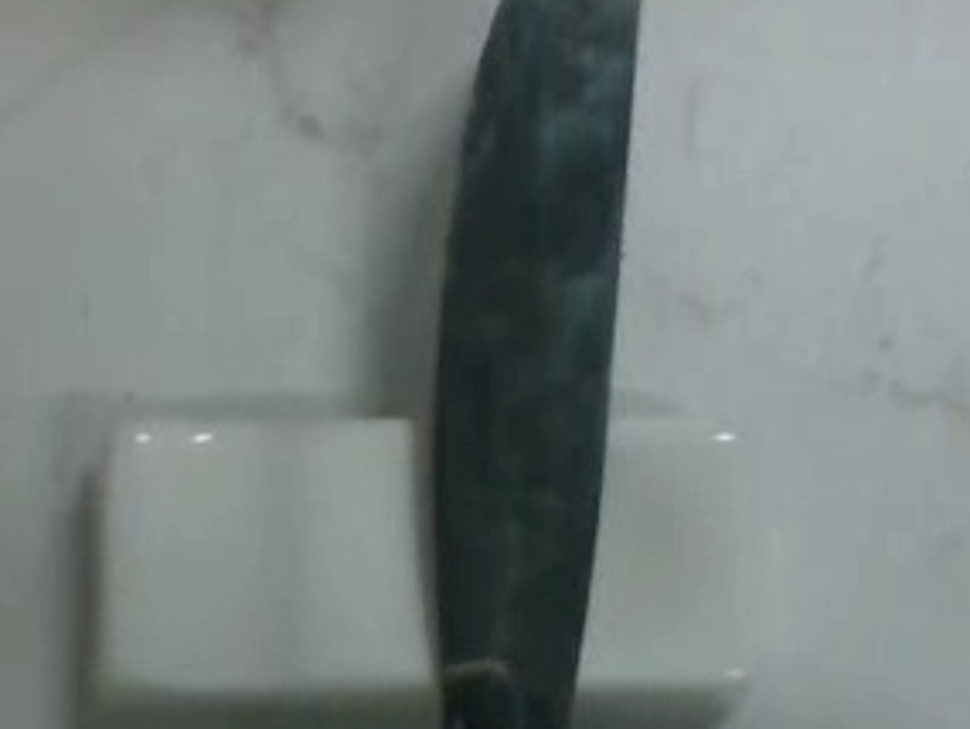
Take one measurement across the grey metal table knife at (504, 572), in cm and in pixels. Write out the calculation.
Real size ≈ 1.6 cm
Edges: (435, 567), (588, 579)
Apparent size = √((588 - 435)² + (579 - 567)²) = 153 px
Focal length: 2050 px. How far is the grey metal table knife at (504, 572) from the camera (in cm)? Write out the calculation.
Distance from the camera = focal length · real size / apparent size = 2050 · 1.6 / 153 = 21.4 cm
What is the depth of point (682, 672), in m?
0.214
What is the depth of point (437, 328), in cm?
23.5
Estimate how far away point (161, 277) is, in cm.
23.6
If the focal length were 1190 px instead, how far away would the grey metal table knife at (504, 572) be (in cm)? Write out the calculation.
Distance from the camera = focal length · real size / apparent size = 1190 · 1.6 / 153 = 12.4 cm
